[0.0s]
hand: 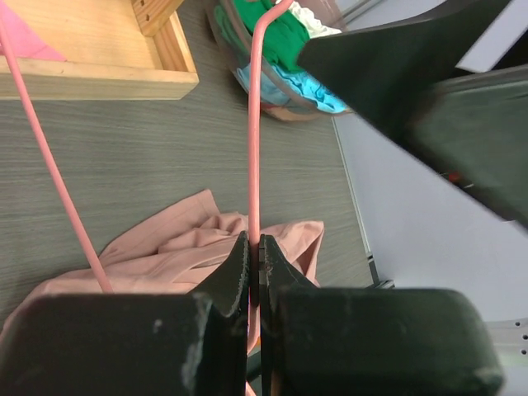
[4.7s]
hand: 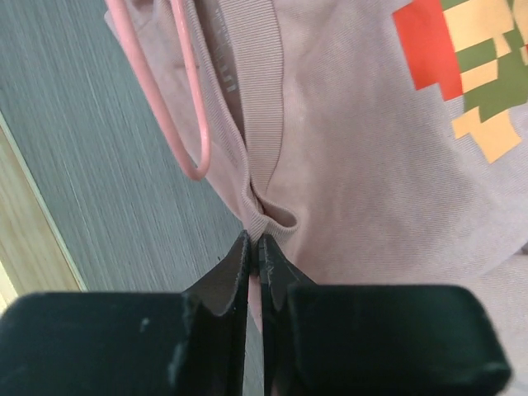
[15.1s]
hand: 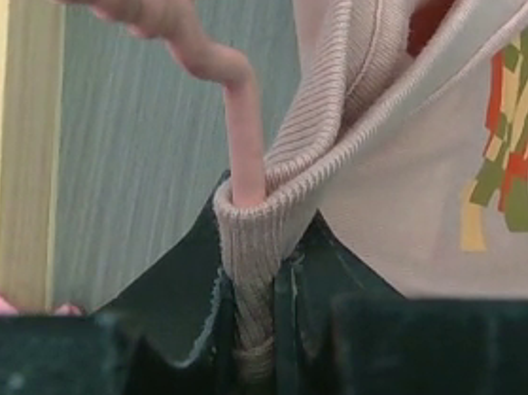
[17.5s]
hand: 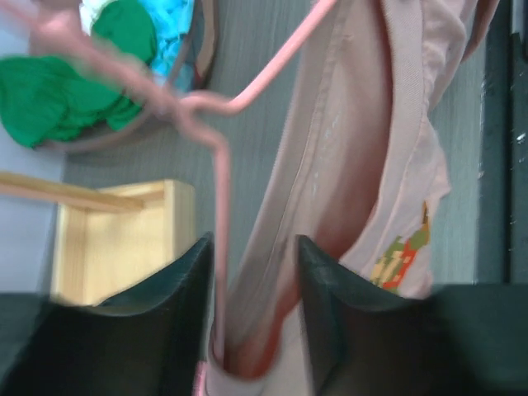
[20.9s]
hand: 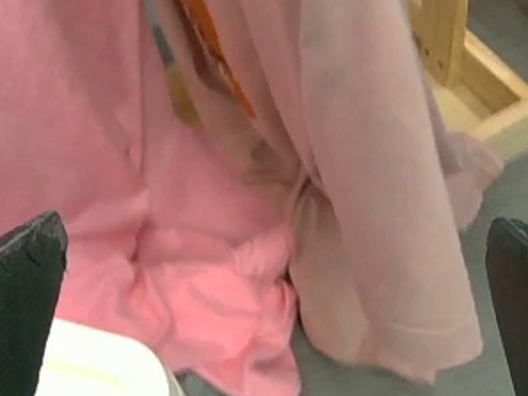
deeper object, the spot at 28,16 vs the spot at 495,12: the spot at 495,12
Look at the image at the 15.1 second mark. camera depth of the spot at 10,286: 16 inches
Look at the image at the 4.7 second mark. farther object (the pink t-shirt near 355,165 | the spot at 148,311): the pink t-shirt near 355,165
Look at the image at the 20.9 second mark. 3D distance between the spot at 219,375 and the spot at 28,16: 10 inches
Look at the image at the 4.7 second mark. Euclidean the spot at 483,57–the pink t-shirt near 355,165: 2 inches
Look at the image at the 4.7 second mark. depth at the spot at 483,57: 4 inches
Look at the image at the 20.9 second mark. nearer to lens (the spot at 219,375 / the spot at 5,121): the spot at 5,121
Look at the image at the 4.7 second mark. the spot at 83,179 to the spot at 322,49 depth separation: 5 inches
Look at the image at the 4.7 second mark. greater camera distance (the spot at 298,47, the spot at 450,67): the spot at 298,47
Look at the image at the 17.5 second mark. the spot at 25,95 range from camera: 21 inches
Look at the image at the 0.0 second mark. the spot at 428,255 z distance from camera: 32 inches
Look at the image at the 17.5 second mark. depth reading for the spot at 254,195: 19 inches
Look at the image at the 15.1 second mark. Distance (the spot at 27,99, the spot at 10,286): 4 inches
